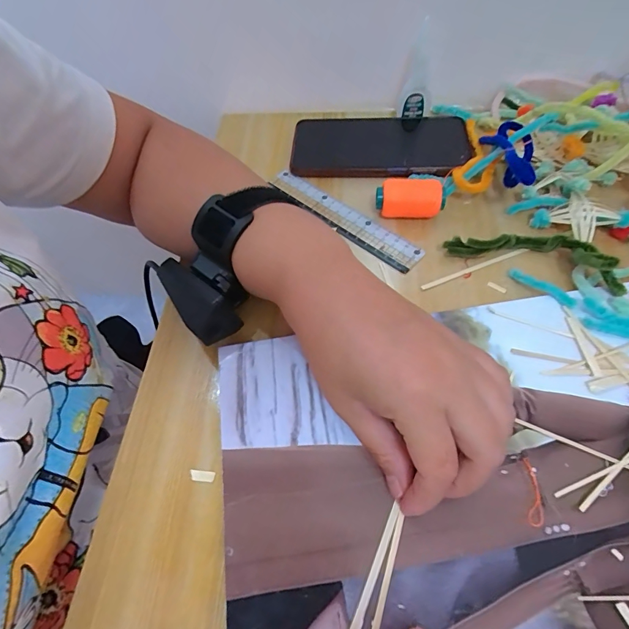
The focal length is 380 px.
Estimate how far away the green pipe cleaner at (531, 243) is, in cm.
28.1
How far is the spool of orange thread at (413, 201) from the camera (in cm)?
31.7
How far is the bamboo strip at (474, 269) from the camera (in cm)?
29.2
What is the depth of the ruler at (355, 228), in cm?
32.8
